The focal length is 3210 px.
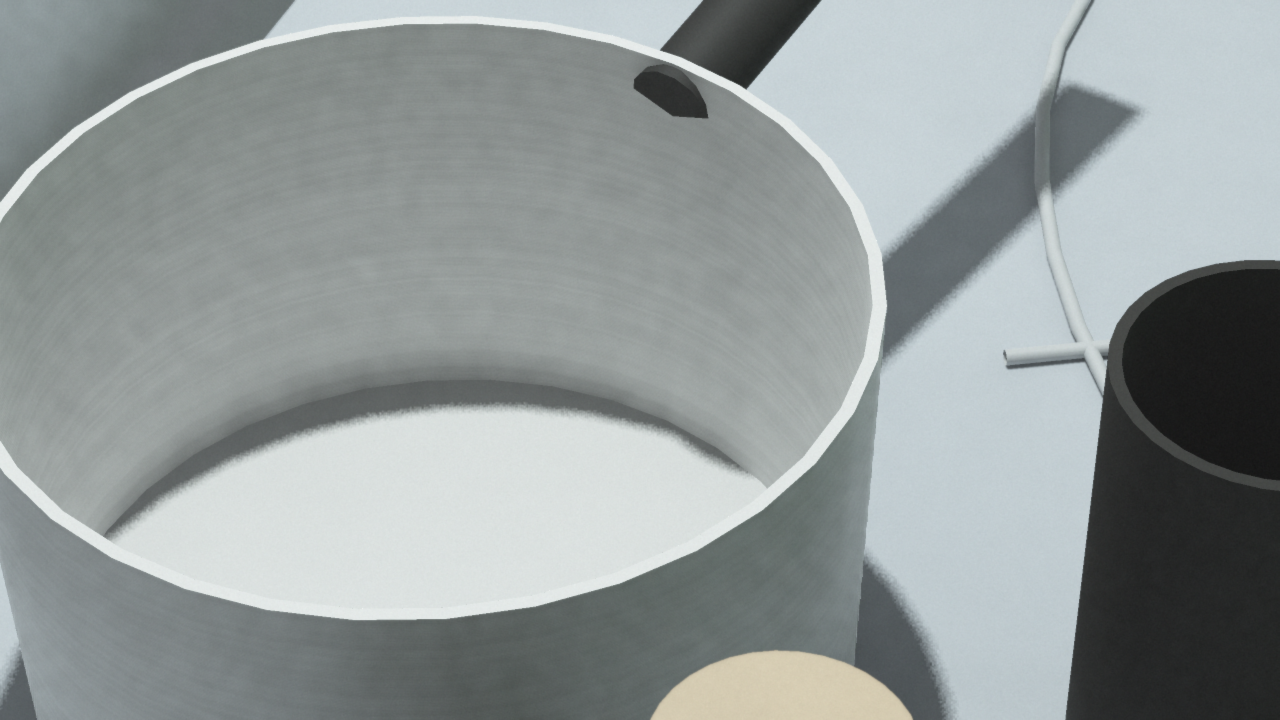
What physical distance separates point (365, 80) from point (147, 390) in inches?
3.72

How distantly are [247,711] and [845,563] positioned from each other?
0.136 m

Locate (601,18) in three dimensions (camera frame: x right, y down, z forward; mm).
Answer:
(-12, -102, 963)

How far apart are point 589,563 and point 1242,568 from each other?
18.4 centimetres

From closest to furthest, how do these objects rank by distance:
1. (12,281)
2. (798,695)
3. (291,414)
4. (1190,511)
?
(798,695)
(1190,511)
(12,281)
(291,414)

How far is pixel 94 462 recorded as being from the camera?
780 mm

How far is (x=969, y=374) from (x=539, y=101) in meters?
0.145

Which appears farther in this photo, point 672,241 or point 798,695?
point 672,241

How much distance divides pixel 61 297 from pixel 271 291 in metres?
0.070

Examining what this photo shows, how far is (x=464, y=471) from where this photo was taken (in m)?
0.810

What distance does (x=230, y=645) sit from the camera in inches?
24.84

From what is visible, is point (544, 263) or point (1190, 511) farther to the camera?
point (544, 263)

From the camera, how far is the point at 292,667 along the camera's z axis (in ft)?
2.066

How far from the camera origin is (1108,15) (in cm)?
96.2

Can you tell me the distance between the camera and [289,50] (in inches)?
29.95

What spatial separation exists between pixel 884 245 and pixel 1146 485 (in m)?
0.227

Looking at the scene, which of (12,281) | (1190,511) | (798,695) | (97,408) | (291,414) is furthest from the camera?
(291,414)

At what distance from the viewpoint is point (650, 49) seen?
2.480 feet

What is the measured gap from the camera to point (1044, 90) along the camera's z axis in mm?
927

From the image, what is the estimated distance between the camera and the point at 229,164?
30.40 inches

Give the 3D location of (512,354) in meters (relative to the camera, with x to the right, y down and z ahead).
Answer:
(-0.033, -0.001, 0.829)

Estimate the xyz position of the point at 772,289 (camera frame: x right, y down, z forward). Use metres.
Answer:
(0.032, -0.017, 0.765)

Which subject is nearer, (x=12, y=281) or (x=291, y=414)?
(x=12, y=281)
